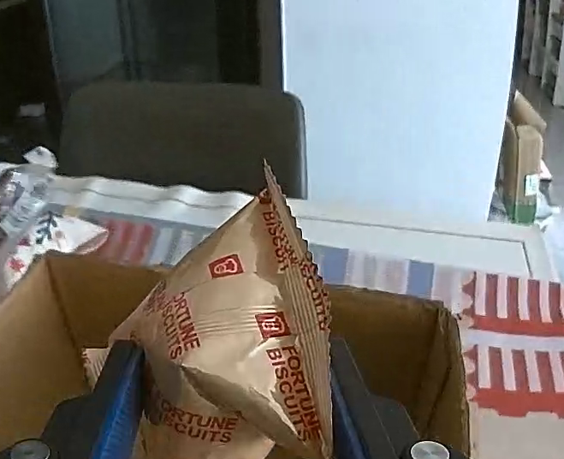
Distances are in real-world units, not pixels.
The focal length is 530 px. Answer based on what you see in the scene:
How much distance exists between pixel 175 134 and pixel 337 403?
648mm

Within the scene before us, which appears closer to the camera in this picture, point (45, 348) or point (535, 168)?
point (45, 348)

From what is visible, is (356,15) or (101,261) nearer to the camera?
(101,261)

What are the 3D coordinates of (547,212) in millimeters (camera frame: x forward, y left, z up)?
(1475, -816, 44)

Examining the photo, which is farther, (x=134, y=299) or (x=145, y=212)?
(x=145, y=212)

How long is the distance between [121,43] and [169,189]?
3.459ft

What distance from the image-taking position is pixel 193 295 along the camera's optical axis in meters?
0.103

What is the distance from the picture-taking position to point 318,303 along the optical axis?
0.096 m

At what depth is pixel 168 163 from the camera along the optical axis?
2.296 ft

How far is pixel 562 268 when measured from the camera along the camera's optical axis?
1722mm

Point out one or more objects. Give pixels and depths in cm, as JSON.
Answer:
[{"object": "biscuit packet", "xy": [237, 366], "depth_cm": 9.2}]

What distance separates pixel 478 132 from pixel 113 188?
100.7cm

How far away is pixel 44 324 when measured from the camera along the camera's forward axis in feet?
0.950

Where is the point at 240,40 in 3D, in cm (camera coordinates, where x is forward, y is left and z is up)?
(140.2, 11.0, 52.5)

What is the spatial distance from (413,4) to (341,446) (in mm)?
1271

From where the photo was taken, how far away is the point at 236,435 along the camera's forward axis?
0.323ft

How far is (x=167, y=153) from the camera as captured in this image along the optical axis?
2.298 ft

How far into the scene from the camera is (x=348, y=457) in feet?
0.259
